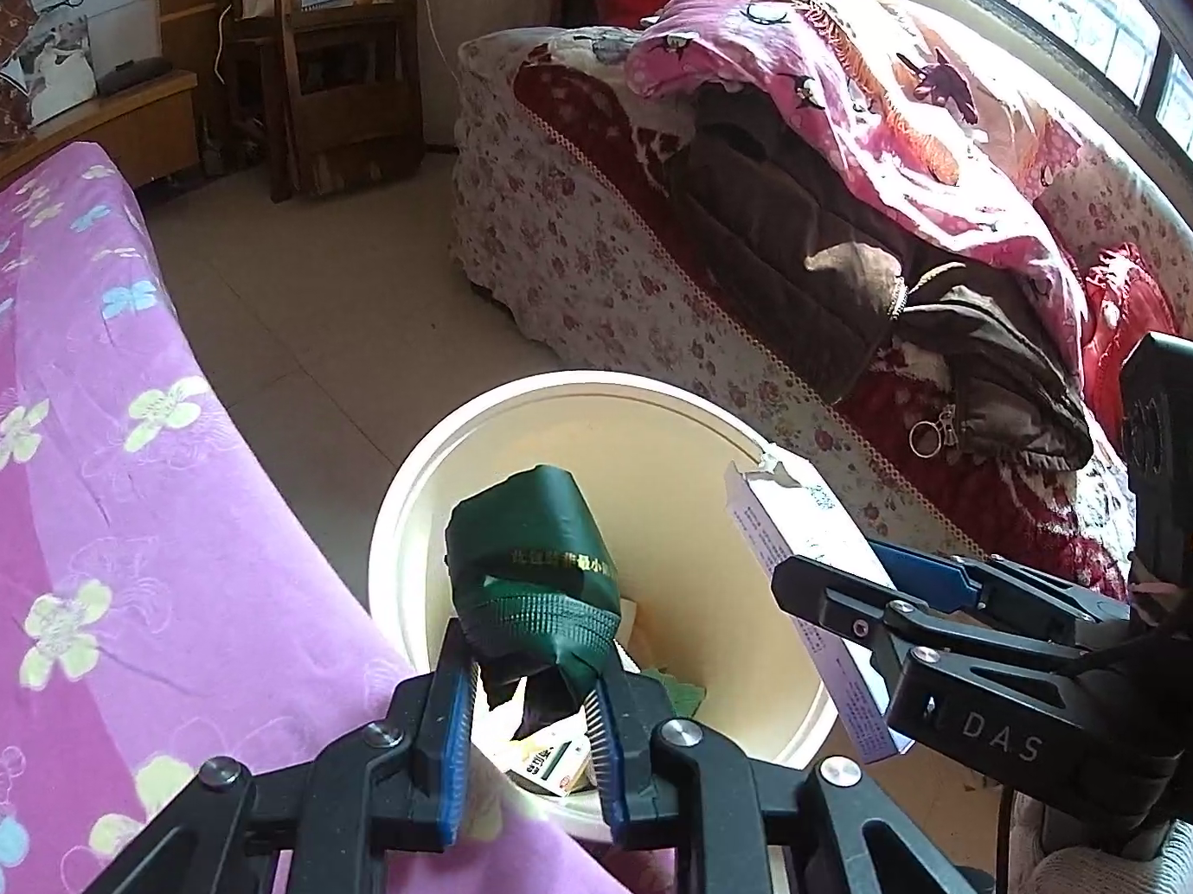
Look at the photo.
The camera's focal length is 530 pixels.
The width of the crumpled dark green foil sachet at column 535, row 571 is 3 cm.
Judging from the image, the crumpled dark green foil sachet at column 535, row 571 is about 5 cm long.
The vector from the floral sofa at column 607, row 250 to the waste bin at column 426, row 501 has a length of 47 cm.
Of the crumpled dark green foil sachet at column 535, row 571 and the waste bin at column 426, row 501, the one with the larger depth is the waste bin.
